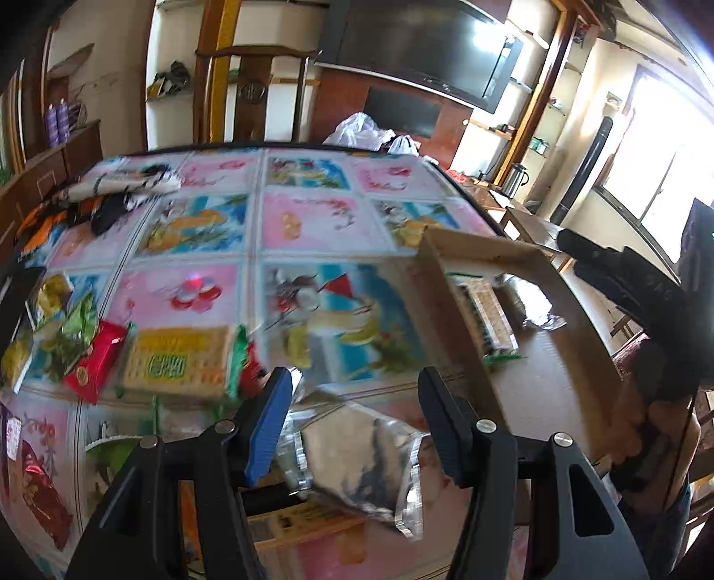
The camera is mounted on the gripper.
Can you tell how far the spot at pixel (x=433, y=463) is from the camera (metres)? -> Approximately 0.163 metres
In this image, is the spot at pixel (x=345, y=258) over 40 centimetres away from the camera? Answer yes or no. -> No
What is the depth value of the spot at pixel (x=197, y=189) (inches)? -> Approximately 12.5 inches
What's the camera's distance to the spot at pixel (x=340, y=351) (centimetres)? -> Approximately 20.9 centimetres
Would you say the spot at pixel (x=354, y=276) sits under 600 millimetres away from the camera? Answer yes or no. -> Yes
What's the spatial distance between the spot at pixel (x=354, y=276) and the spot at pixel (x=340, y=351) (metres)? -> Approximately 0.086 metres
